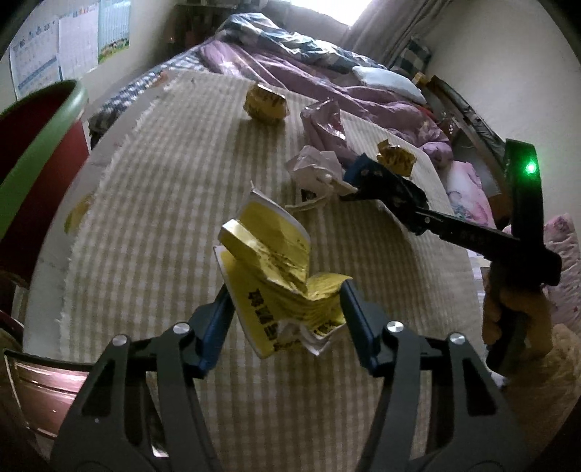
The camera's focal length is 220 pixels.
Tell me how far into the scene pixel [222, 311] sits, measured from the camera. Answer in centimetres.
About 8.9 cm
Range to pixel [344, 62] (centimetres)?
About 118.9 cm
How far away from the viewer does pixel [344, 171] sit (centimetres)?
About 20.5 cm
